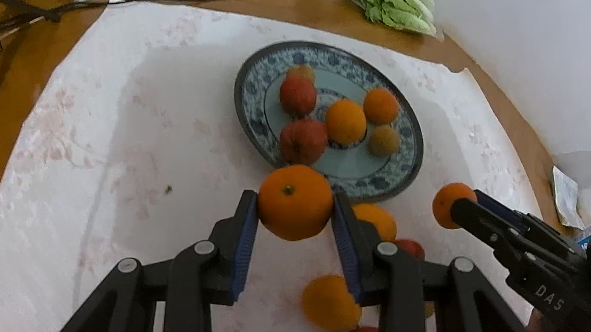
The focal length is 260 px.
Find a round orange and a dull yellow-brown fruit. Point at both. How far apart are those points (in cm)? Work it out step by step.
Round orange: pixel (295, 197), depth: about 10.8 cm
Dull yellow-brown fruit: pixel (328, 304), depth: about 11.3 cm
Gap across the image: about 6.5 cm
Depth gap = 11.3 - 10.8 = 0.5 cm
Distance = sqrt(gap across the image^2 + depth gap^2) = sqrt(6.5^2 + 0.5^2) = 6.5 cm
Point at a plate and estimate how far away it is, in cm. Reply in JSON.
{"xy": [368, 178], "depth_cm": 19.6}
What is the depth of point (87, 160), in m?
0.139
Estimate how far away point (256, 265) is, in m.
0.140
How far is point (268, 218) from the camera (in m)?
0.109
